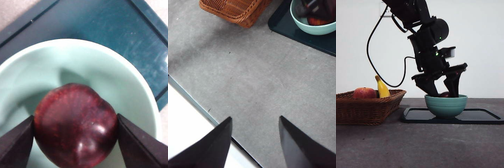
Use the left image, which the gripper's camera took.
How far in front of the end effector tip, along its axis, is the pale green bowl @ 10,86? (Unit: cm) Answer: Still 1 cm.
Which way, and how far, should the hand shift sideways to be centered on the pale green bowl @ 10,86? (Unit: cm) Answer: 5 cm to the left to line up with the pale green bowl @ 10,86.
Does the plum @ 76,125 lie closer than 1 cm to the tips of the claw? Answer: nope
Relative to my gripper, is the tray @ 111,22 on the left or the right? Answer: Confirmed: right.
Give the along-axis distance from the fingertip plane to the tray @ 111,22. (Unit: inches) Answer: Close to 3 in.
